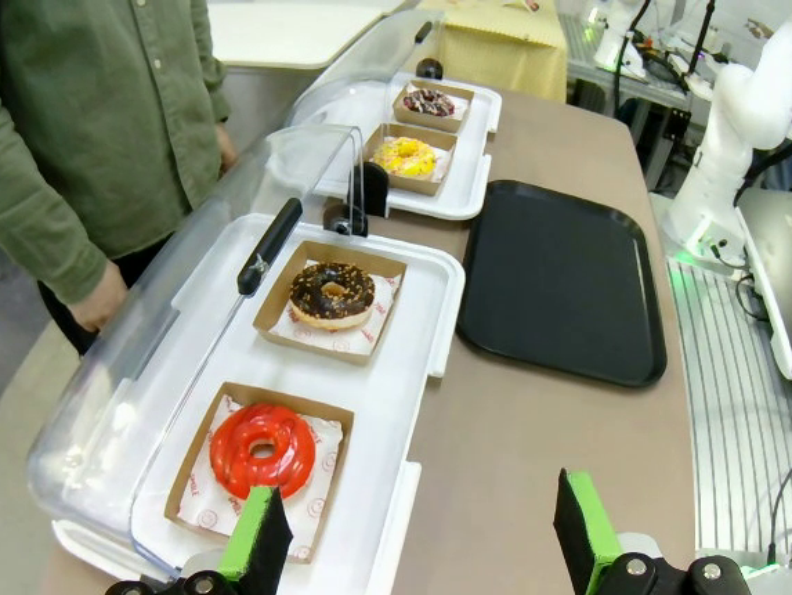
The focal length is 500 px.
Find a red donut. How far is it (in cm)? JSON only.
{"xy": [267, 422], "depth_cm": 42.5}
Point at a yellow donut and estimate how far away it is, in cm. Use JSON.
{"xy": [402, 155], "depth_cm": 72.3}
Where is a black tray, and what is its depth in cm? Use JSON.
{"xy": [559, 296], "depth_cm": 60.2}
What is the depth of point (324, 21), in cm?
128.8
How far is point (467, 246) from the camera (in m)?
0.640
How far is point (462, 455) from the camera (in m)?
0.462
